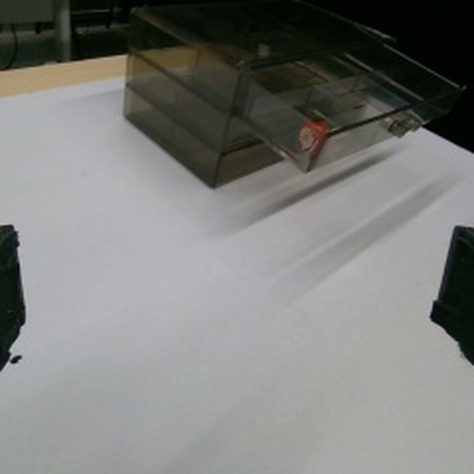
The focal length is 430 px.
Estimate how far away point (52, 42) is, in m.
2.104
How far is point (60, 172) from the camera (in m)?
0.341
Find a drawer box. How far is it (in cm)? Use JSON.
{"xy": [257, 89], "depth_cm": 29.4}
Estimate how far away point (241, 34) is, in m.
0.450
